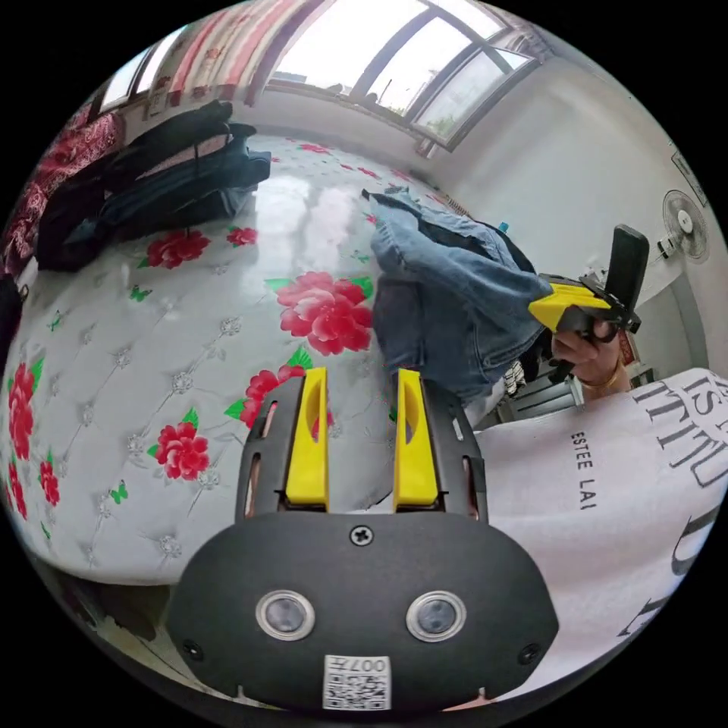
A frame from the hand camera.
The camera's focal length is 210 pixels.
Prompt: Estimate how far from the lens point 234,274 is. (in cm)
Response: 27.5cm

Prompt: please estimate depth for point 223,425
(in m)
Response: 0.204m

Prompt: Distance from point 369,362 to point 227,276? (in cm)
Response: 26.1cm

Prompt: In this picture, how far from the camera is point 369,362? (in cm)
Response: 32.2cm

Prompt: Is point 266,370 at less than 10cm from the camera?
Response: nope

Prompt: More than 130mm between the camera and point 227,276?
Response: yep

